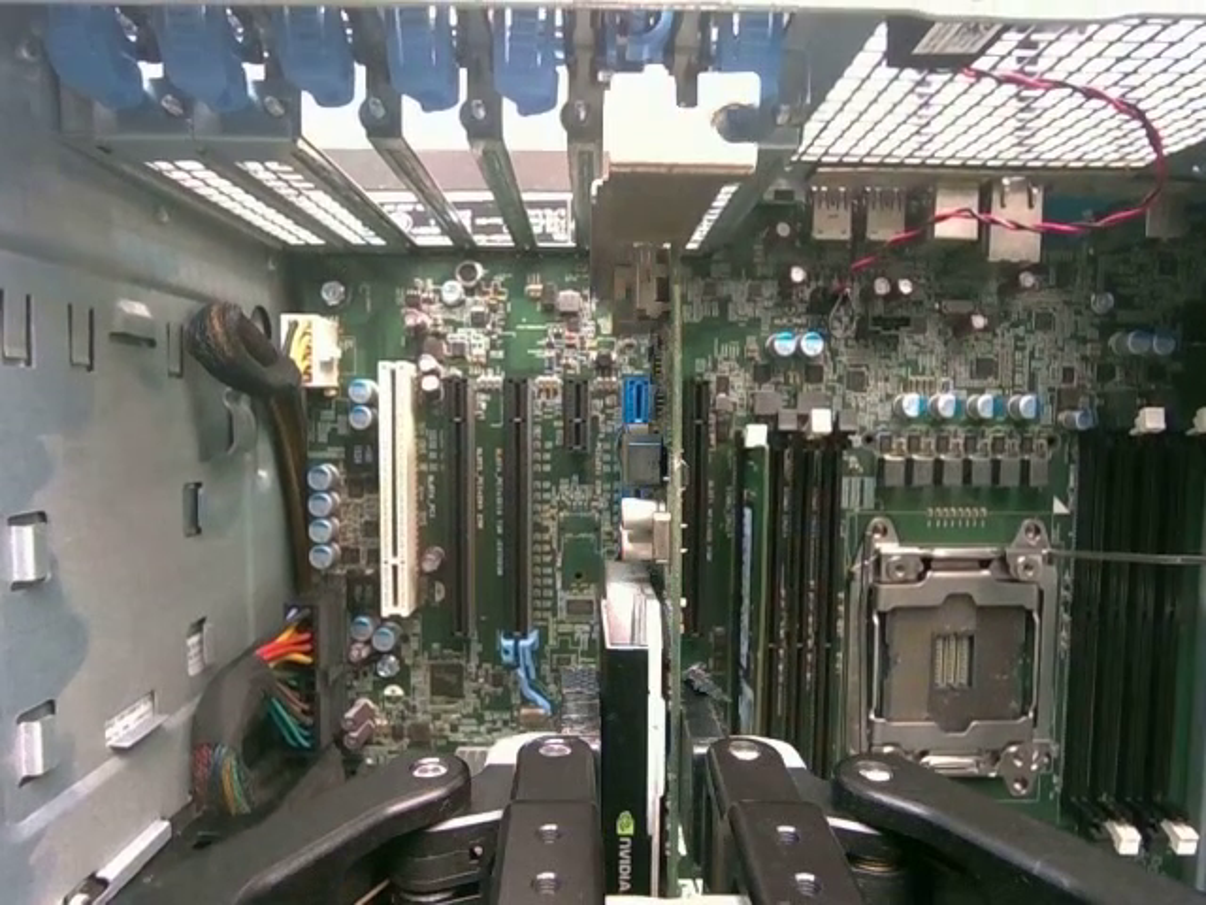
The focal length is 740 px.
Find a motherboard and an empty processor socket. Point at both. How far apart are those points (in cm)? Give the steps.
Motherboard: at (509, 491), depth ≈ 26.0 cm
Empty processor socket: at (952, 651), depth ≈ 26.5 cm
Gap across the image ≈ 16.9 cm
Depth gap = 26.5 - 26.0 = 0.5 cm
Straight-line distance = √(gap across the image² + depth gap²) = √(16.9² + 0.5²) = 16.9 cm
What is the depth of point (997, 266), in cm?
25.8
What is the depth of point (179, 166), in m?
0.165
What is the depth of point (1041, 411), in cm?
26.2
